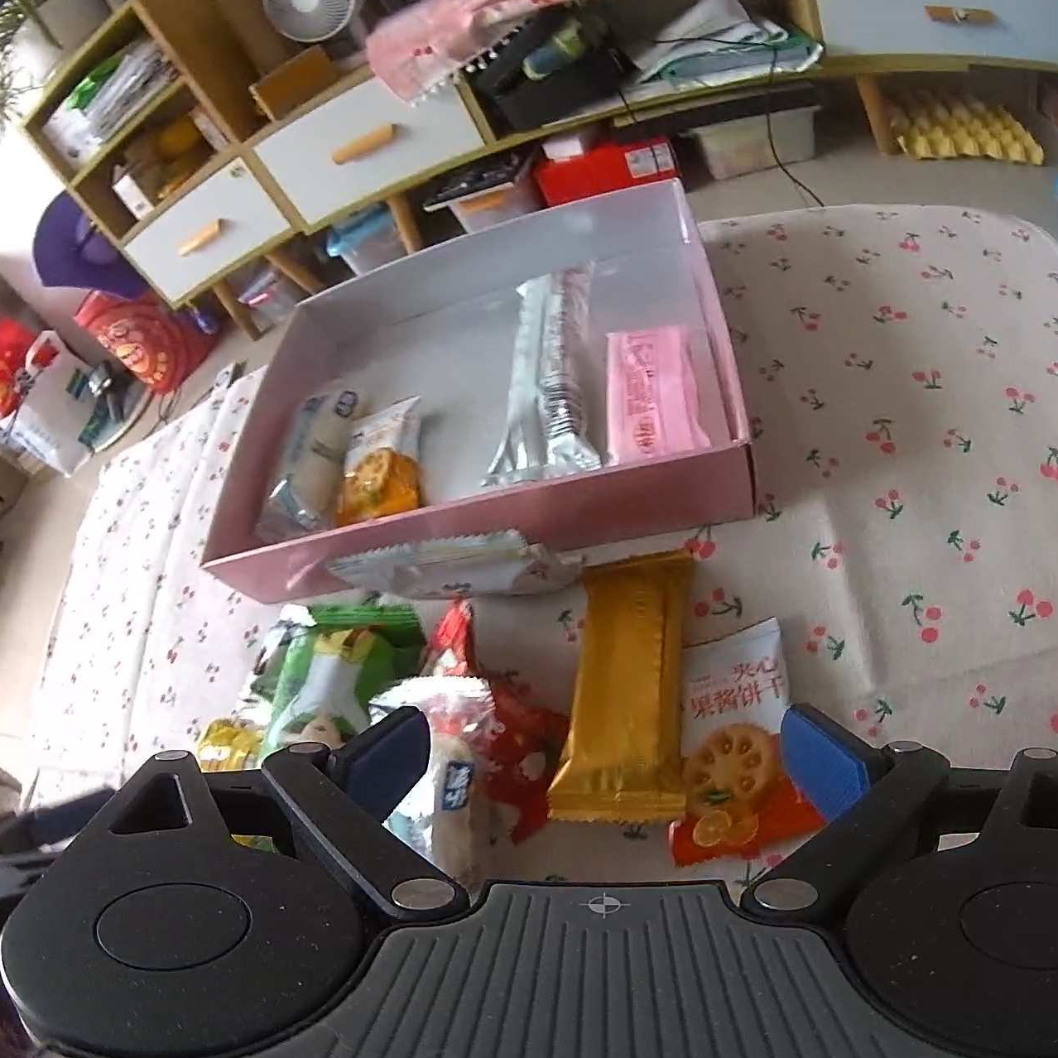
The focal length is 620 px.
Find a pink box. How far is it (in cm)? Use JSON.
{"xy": [428, 324], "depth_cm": 34.9}
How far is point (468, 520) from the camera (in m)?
0.222
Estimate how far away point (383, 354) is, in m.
0.348
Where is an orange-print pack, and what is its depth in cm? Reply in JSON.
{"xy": [745, 805], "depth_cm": 17.4}
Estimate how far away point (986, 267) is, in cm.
25.4
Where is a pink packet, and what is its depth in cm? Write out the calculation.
Position in the image: (653, 387)
Edge pixels: (608, 399), (695, 385)
Size in pixels = sqrt((695 - 608)**2 + (399 - 385)**2) = 88 px
Actual size ~ 3.5 cm
Depth = focal length * actual size / size in pixels = 620 * 3.5 / 88 = 24.7 cm
